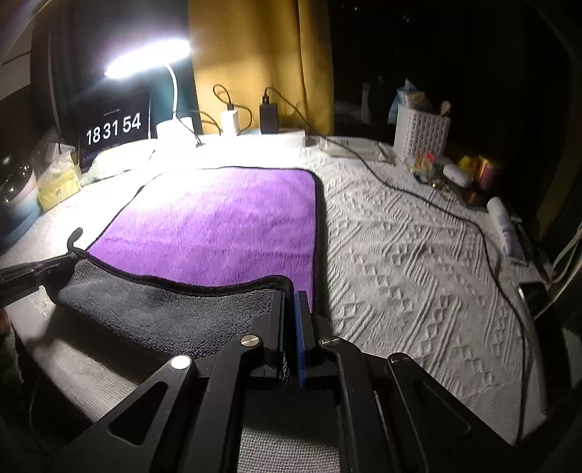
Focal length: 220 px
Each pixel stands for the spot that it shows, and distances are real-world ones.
From the spot at [323, 96] to the spot at [175, 305] it is 47.6cm.
Seen from the camera, the spot at [283, 283] lies at a depth of 16.7cm.
The range from the camera to the spot at [175, 305] is 15.5cm.
Between the spot at [323, 96] and the spot at [377, 243], the lens is nearest to the spot at [377, 243].
From the lens, the spot at [200, 100] is about 43.5cm away.
